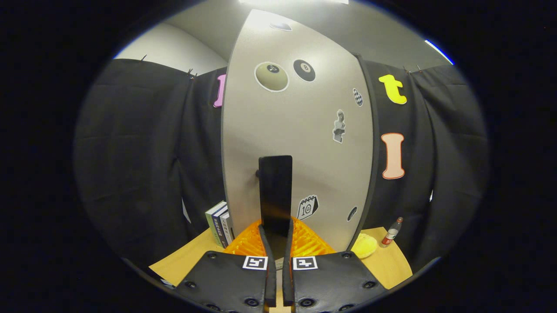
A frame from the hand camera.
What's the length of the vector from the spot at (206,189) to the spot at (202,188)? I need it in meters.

0.024

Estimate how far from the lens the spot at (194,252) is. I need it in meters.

0.224

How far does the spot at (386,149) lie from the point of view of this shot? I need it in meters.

0.309

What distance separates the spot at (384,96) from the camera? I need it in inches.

11.2

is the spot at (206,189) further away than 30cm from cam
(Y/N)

Y.

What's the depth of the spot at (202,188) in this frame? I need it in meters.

0.515

